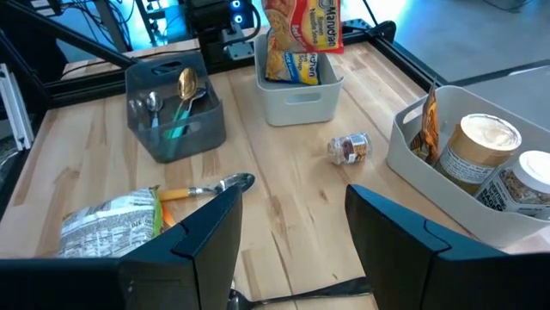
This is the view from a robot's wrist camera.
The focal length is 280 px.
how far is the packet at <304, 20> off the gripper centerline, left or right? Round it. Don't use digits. Right by three centimetres
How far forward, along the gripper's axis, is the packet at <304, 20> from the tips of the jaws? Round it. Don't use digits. Thirty-three centimetres
